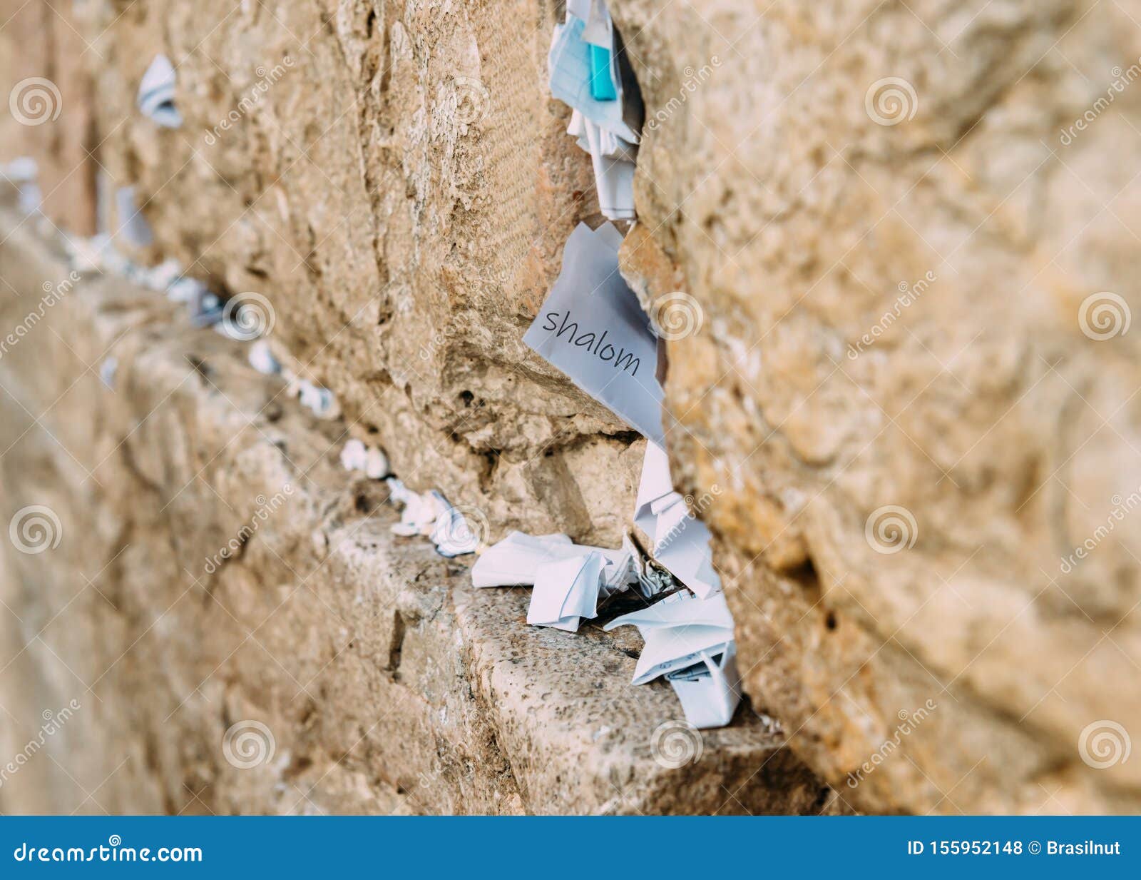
Operator: Distance of the folded paper note located at (600, 331) from the lens? Tell me briefly.
Robot: Depth: 18.4 inches.
Operator: How far from the camera would you say the spot at pixel (766, 158) is? Tell me briefly.
Robot: It's about 14.5 inches away.
Operator: Report the depth value at the spot at pixel (626, 751). Tell me briefly.
Robot: It's about 16.4 inches away.
Operator: For this image, determine the depth of the spot at pixel (707, 212). Tell me briefly.
Robot: Its depth is about 15.2 inches.
Operator: the depth at the spot at pixel (526, 668)? Tell me briefly.
Robot: It's about 18.2 inches away.
